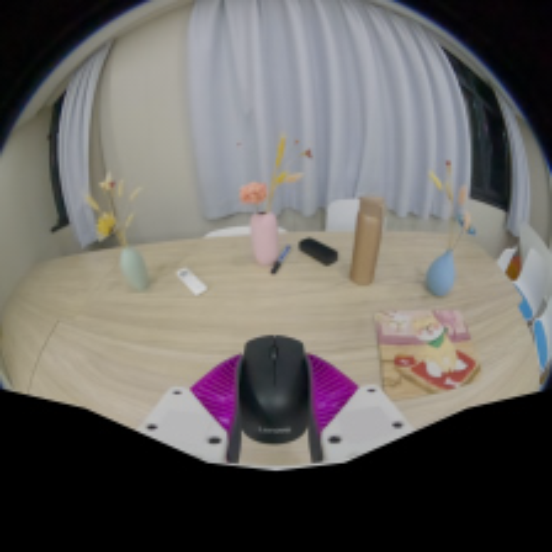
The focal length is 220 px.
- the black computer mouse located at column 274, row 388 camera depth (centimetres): 11
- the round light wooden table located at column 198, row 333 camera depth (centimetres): 41
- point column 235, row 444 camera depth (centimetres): 7
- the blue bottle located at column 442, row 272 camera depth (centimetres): 40
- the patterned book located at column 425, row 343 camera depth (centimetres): 34
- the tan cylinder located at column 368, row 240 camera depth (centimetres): 44
